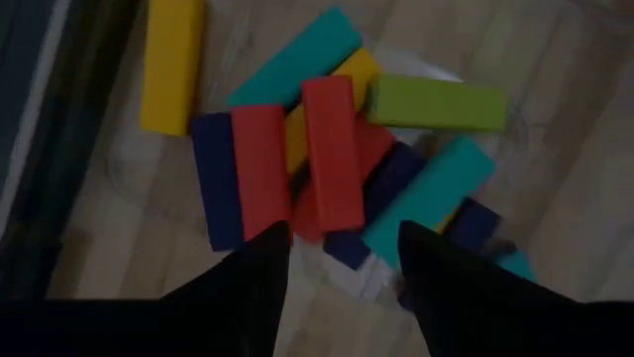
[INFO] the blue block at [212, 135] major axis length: 7.4cm.
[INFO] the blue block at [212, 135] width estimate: 1.9cm.
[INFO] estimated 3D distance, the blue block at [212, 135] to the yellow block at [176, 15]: 6.2cm.
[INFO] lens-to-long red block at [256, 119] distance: 15.2cm.
